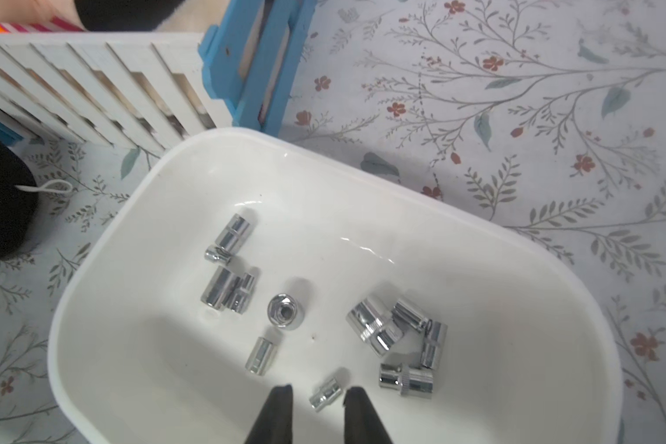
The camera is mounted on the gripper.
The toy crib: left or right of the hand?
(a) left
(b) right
a
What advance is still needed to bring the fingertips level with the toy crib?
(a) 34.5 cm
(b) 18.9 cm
b
